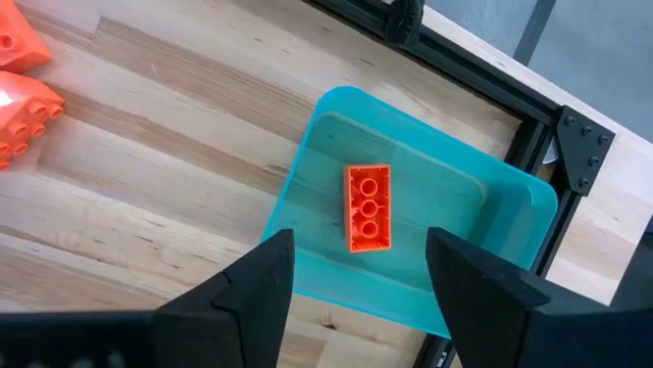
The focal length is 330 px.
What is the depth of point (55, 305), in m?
0.233
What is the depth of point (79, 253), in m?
0.233
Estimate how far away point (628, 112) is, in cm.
141.1
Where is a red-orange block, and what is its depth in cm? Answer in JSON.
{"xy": [367, 208], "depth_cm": 25.6}
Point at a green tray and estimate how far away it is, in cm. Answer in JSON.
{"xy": [317, 184], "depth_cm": 26.3}
